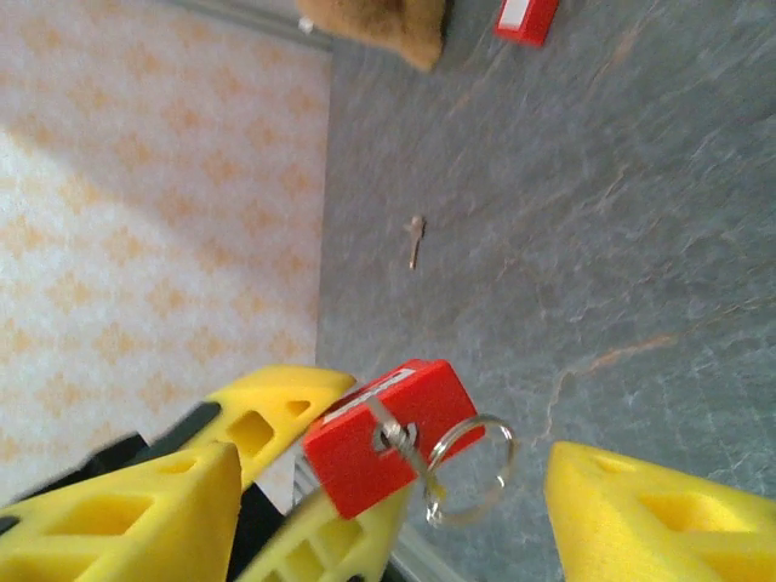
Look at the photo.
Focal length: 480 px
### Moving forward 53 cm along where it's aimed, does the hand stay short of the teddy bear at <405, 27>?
No

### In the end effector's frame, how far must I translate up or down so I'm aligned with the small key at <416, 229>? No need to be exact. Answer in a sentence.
In the gripper's frame, the vertical correction needed to align with the small key at <416, 229> is 8 cm down.

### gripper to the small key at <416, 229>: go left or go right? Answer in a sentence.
To grasp the small key at <416, 229>, the jaws have to slide right.

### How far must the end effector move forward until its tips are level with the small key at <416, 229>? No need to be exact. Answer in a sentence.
In the gripper's forward direction, the gap from the tips to the small key at <416, 229> measures 38 cm.

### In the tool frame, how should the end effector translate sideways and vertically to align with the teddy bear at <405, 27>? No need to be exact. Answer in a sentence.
To line the gripper up with the teddy bear at <405, 27> in its own frame, it should move 1 cm to the right and 10 cm up.

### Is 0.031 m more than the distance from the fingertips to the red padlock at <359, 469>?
Yes

